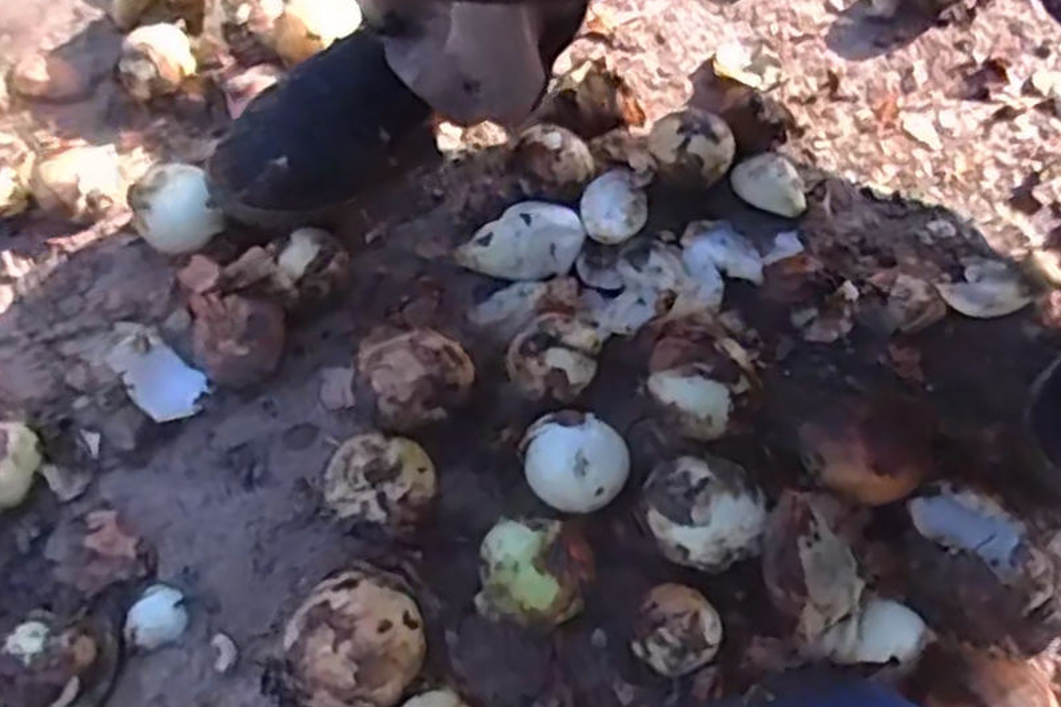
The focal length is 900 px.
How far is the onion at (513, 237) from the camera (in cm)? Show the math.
Opposite edges: (458, 249), (584, 243)
True size ≈ 8.5 cm
Apparent size = √((584 - 458)² + (249 - 243)²) = 126 px
Depth = focal length · true size / apparent size = 900 · 8.5 / 126 = 60.7 cm
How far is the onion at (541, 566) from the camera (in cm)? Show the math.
Opposite edges: (479, 573), (593, 573)
True size ≈ 6.4 cm
Apparent size = 593 - 479 = 114 px
Depth = focal length · true size / apparent size = 900 · 6.4 / 114 = 50.5 cm
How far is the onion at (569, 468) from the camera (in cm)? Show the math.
Opposite edges: (522, 462), (630, 462)
True size ≈ 6.3 cm
Apparent size = 630 - 522 = 108 px
Depth = focal length · true size / apparent size = 900 · 6.3 / 108 = 52.5 cm
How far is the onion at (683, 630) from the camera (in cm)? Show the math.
Opposite edges: (675, 582), (675, 679)
True size ≈ 5.2 cm
Apparent size = 679 - 582 = 97 px
Depth = focal length · true size / apparent size = 900 · 5.2 / 97 = 48.2 cm
